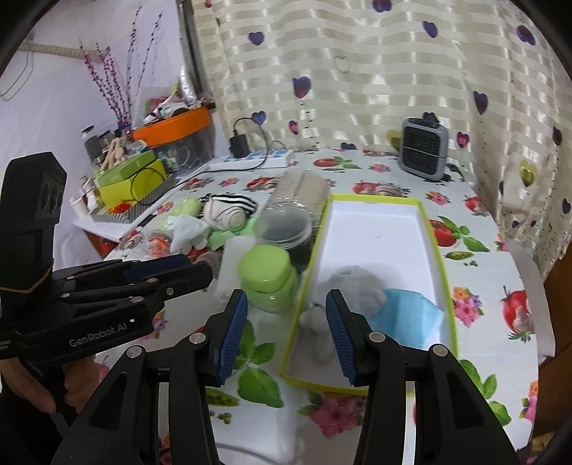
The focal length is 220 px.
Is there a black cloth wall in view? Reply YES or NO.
NO

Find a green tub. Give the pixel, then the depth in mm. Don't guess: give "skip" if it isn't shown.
(266, 279), 200 millimetres

